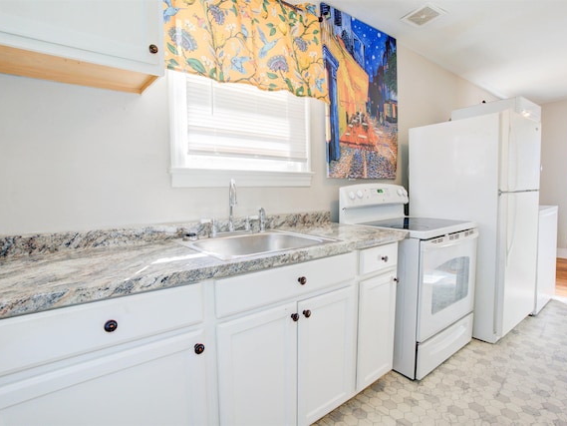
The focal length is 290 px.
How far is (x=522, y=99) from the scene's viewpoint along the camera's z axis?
103 inches

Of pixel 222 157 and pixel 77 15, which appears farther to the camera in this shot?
pixel 222 157

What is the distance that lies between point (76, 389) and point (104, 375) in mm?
67

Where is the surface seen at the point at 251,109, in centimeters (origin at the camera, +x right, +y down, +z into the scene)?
(-20, -64, 182)

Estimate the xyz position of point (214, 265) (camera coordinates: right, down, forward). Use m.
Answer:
(-0.23, 0.18, 0.99)

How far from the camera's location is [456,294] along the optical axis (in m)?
2.06

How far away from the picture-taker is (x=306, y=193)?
210cm

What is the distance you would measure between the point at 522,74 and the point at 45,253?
4887mm

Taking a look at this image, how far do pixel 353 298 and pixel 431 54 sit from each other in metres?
2.81

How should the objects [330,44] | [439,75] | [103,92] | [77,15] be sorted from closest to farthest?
[77,15], [103,92], [330,44], [439,75]

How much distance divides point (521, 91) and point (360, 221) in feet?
13.0

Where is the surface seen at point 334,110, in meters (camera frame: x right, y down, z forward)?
(0.38, -0.77, 2.20)

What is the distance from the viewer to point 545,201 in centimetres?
508

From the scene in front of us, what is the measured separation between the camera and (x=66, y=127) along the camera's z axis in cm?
125

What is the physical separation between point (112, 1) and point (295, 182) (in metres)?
1.31

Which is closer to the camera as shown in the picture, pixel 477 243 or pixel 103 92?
pixel 103 92

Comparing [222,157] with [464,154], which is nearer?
[222,157]

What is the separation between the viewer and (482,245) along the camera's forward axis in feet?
7.41

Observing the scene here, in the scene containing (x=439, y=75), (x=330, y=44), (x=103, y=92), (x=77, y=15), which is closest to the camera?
(x=77, y=15)

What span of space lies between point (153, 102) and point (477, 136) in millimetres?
2224

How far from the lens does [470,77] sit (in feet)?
11.9

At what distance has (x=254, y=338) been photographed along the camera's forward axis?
112cm

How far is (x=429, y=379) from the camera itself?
1.81 meters
